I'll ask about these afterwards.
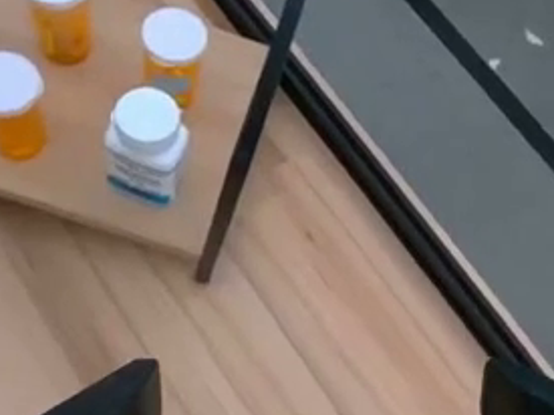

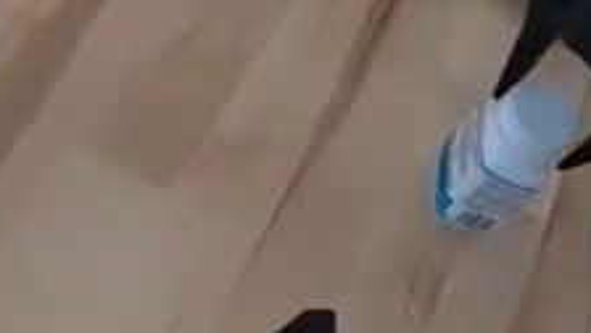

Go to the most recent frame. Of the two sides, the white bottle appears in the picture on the right.
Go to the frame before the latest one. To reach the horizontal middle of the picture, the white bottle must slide right.
